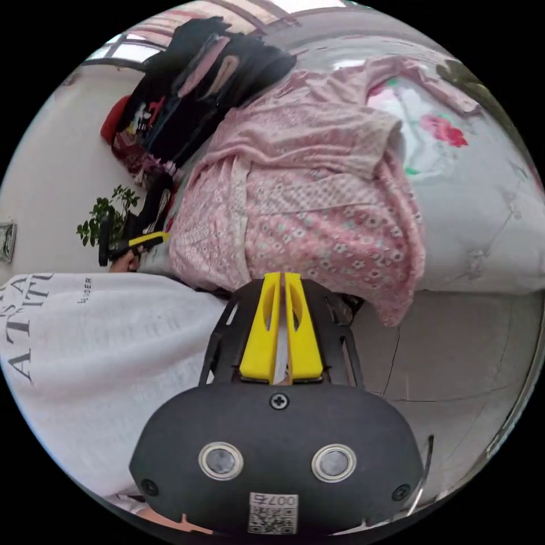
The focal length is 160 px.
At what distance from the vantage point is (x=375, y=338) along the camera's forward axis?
2.267 ft

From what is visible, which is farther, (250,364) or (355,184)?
(355,184)

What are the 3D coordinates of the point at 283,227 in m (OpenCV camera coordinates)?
(0.011, -0.056, 0.177)

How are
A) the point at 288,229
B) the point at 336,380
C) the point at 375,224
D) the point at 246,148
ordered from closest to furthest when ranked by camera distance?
the point at 336,380 < the point at 375,224 < the point at 288,229 < the point at 246,148

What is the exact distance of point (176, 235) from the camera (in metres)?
0.37

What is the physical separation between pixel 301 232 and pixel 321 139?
0.14m

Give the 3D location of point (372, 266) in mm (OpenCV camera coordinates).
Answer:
(92, -10, 133)

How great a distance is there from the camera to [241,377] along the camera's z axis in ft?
0.20

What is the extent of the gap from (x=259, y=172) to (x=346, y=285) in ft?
0.67

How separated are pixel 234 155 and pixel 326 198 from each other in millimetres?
247

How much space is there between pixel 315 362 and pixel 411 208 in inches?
5.70

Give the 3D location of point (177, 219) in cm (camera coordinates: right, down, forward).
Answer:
(-26.9, -16.1, 38.7)

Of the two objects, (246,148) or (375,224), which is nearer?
(375,224)

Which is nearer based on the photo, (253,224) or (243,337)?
(243,337)

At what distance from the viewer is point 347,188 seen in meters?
0.13

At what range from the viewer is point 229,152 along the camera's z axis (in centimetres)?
27.3

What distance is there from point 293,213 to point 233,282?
0.433ft

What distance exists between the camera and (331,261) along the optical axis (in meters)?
0.15

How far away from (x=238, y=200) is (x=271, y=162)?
7.9 centimetres

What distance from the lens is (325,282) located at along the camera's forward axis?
0.17 metres

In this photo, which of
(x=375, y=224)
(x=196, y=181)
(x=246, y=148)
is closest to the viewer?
(x=375, y=224)

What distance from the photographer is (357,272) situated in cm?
14.3

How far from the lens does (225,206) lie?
245 millimetres
